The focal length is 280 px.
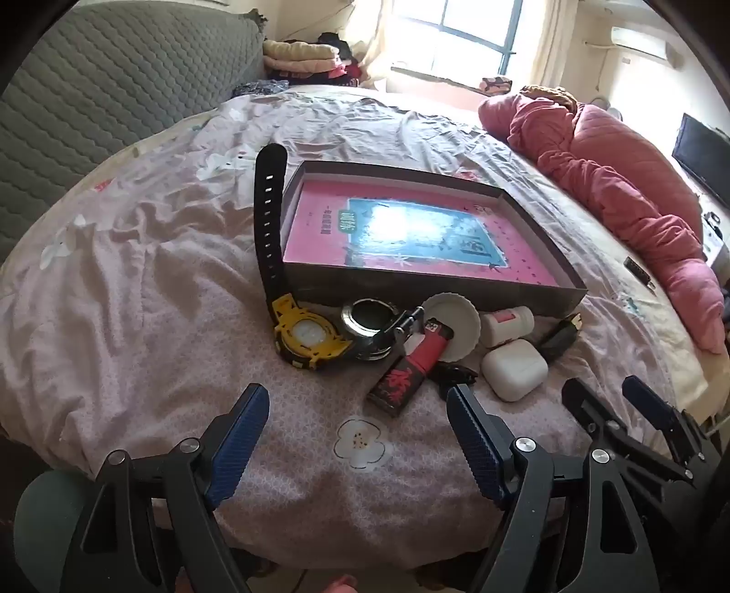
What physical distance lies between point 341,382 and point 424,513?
96 mm

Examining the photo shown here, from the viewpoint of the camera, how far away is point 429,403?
0.17 meters

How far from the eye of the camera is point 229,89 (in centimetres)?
90.8

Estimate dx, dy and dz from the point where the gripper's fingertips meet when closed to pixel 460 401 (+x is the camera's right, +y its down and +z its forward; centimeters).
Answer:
(3.7, -0.2, -3.5)

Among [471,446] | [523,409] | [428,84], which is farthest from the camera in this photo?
[428,84]

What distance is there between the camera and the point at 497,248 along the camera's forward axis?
0.29m

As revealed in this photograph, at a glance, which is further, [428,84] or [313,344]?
[428,84]

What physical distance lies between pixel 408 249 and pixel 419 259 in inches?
0.67

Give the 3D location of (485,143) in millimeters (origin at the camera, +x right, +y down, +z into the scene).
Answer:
(374, -510, 673)

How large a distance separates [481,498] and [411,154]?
546mm

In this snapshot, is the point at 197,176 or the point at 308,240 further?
the point at 197,176

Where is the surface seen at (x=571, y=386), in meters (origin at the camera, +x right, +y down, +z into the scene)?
(0.124, 0.043, 0.127)

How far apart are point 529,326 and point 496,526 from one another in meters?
0.16

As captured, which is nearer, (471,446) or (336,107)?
(471,446)

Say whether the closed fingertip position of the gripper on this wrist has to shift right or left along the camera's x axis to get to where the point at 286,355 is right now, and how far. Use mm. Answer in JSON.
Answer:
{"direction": "left", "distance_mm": 47}

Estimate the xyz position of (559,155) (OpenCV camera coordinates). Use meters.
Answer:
(0.623, -0.496, 0.616)

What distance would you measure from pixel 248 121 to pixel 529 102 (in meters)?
0.97

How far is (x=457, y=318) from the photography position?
0.20 m

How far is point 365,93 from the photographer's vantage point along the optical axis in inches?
43.72

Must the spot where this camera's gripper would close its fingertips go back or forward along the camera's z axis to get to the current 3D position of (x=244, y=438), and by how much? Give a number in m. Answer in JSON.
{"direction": "back", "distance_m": 0.046}

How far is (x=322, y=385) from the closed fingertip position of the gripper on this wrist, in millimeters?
45

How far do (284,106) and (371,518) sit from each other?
3.029 feet

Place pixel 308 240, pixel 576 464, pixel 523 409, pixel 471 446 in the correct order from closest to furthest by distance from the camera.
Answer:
pixel 576 464, pixel 471 446, pixel 523 409, pixel 308 240

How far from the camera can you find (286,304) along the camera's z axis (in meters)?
0.19

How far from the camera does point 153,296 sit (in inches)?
7.61

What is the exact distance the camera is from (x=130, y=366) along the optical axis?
15.0 centimetres

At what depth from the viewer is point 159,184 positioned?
30.7cm
